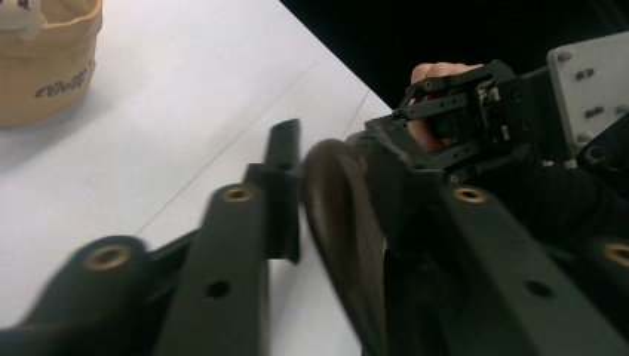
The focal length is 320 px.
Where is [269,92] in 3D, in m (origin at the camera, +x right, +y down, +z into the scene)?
(-0.052, -0.099, 0.371)

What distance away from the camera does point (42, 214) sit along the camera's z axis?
187 millimetres

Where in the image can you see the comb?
(341, 223)

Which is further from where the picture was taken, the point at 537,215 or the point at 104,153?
the point at 537,215

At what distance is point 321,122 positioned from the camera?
40.5 cm

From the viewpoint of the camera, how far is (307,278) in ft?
0.911

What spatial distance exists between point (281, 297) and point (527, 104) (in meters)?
0.221

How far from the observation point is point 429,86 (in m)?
0.213

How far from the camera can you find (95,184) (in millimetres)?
213

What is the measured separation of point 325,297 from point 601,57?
0.824 ft

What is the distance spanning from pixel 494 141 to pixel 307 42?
343mm

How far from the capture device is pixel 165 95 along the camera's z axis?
0.282 metres

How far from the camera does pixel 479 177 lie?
232mm

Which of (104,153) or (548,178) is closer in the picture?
(104,153)

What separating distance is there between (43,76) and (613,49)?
323 millimetres

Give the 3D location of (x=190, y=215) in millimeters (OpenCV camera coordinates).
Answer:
(-93, 28, 242)

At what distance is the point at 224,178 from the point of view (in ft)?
0.908

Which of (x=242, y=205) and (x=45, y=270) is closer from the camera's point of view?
(x=242, y=205)
